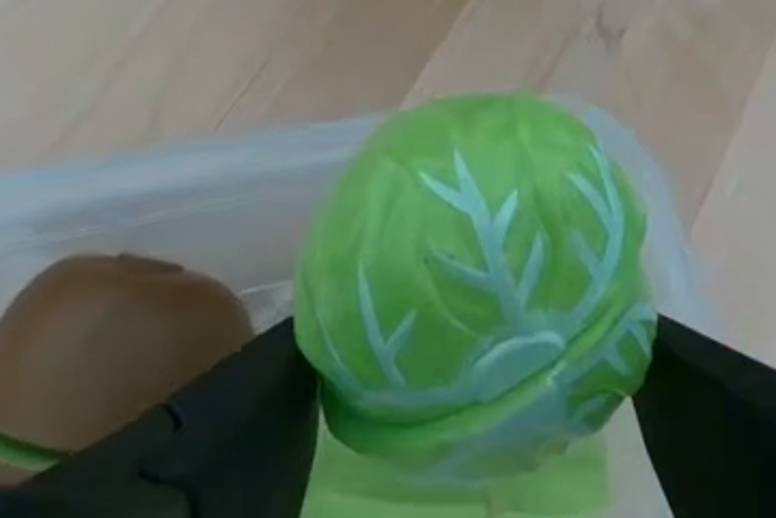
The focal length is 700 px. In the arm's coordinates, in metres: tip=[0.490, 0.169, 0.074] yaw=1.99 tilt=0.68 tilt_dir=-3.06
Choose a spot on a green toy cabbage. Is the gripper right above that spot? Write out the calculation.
Green toy cabbage: pixel (477, 275)
Going straight down, the gripper lands at: (483, 351)
Error right in the picture ≈ -0.011 m
Error up in the picture ≈ 0.004 m
Picture right, in the arm's axes = (cos(yaw), sin(yaw)) = (cos(1.99), sin(1.99)) = (-0.407, 0.913)
Picture up, in the arm's axes = (-sin(yaw), cos(yaw)) = (-0.913, -0.407)
Move = error right × picture right + error up × picture up = -0.011 × (-0.407, 0.913) + 0.004 × (-0.913, -0.407) = (0.001, -0.012) m
Target = tip + move = (0.490, 0.169) + (0.001, -0.012) = (0.491, 0.157) m
Distance to move = √(0.001² + (-0.012)²) = 0.012 m
Lined up (within 0.02 m)? 0.012 < 0.02, so yes
